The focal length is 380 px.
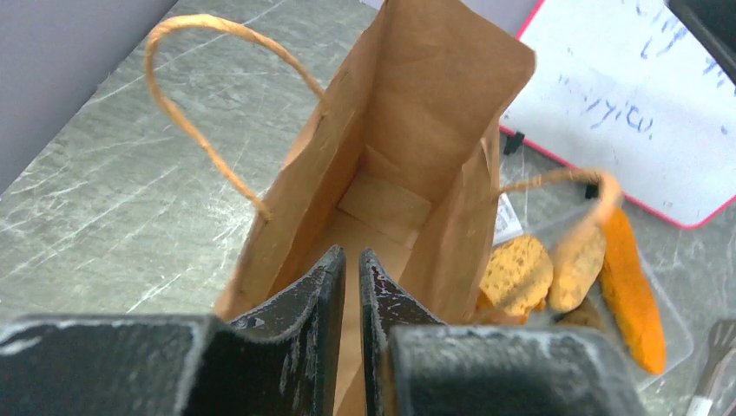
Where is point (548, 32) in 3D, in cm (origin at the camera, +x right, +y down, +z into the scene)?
(23.5, -23.0, 47.9)

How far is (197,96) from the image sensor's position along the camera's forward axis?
1.581 feet

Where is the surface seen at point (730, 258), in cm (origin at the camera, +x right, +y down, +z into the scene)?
(60.7, 8.1, 61.9)

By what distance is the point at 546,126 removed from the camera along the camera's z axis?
1.773 ft

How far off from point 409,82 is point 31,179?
16.29 inches

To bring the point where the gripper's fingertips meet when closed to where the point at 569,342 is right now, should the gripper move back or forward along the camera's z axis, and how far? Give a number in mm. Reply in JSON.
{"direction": "back", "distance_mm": 116}

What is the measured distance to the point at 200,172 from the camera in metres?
0.45

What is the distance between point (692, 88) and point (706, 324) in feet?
1.15

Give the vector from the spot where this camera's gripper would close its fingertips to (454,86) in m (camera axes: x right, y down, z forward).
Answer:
(0.078, -0.120, 0.160)

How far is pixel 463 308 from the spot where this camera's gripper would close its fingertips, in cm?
9.2

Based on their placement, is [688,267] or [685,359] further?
[688,267]

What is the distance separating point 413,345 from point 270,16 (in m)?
0.62

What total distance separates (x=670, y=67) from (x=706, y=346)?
404 millimetres

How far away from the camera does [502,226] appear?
524 mm

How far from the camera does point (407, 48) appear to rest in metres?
0.30

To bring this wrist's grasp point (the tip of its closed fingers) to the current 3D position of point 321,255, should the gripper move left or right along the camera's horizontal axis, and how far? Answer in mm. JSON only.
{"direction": "left", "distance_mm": 46}

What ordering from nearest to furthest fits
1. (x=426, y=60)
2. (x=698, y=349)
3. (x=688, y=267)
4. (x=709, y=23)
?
(x=709, y=23) → (x=426, y=60) → (x=698, y=349) → (x=688, y=267)

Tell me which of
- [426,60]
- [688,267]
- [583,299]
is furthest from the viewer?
[688,267]

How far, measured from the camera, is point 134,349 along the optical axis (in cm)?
3.2

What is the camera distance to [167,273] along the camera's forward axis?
40.2 cm

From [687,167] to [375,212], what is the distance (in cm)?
46.9

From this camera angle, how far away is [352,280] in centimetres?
10.4

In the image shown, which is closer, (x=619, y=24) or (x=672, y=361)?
(x=619, y=24)

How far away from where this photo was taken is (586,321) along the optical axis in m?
0.47

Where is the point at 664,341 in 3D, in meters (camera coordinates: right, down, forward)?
(0.393, 0.174, 0.489)

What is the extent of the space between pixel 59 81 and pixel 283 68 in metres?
0.26

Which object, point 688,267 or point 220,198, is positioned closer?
point 220,198
